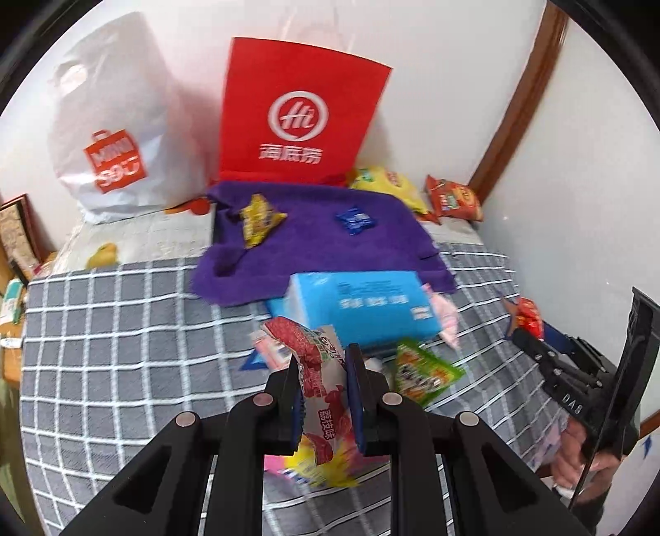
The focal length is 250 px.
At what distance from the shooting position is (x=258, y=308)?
10.91 inches

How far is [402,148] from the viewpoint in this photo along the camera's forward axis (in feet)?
1.705

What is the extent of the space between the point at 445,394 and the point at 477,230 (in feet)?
2.027

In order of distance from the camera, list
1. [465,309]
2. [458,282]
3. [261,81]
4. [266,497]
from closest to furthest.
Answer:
[266,497] < [261,81] < [465,309] < [458,282]

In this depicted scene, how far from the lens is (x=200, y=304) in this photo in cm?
25.9

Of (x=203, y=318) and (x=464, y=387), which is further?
(x=464, y=387)

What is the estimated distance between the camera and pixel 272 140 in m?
0.334

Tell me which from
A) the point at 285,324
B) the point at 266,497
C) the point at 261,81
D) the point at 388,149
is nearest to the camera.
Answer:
the point at 285,324

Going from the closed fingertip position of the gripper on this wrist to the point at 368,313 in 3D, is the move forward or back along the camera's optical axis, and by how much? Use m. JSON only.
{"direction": "forward", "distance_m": 0.110}

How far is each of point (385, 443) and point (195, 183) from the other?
421 millimetres

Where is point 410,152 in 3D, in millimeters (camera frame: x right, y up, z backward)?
(208, 328, -535)

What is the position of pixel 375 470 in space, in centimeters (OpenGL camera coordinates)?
(4.7, -17.4, -19.0)

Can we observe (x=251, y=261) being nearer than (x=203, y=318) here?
No

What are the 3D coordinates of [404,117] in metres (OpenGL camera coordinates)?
(0.177, 0.376, -0.454)

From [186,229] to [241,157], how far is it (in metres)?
0.140

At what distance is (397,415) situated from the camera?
0.065 metres

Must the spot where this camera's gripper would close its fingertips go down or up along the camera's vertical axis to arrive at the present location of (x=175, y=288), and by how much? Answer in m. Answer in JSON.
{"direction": "up", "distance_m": 0.033}

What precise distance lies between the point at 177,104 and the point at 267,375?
374 mm

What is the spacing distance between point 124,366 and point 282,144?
0.364m

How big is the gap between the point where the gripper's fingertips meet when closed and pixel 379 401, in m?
0.060

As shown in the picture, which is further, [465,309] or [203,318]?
[465,309]

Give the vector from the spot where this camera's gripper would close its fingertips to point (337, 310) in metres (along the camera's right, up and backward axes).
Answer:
(0.011, 0.013, -0.104)

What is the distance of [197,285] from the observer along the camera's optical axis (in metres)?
0.257

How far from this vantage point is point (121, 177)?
24.5 centimetres

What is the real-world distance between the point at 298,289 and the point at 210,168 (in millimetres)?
305

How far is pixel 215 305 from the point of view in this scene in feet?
0.863

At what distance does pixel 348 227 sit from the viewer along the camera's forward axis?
401 mm
